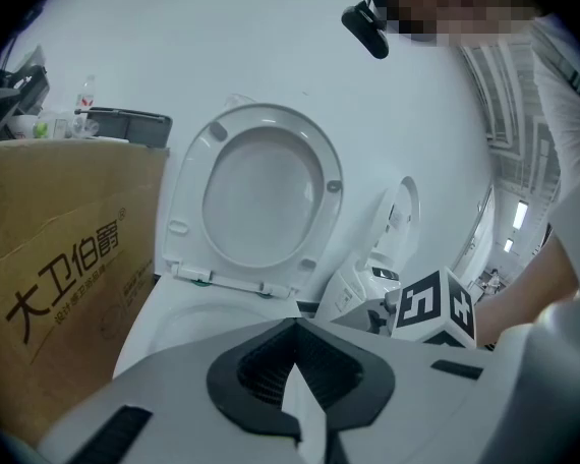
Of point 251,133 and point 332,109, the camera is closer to point 251,133.
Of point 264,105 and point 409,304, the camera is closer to point 409,304.
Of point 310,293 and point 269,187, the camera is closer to point 269,187.
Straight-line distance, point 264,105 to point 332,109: 45.2 centimetres.
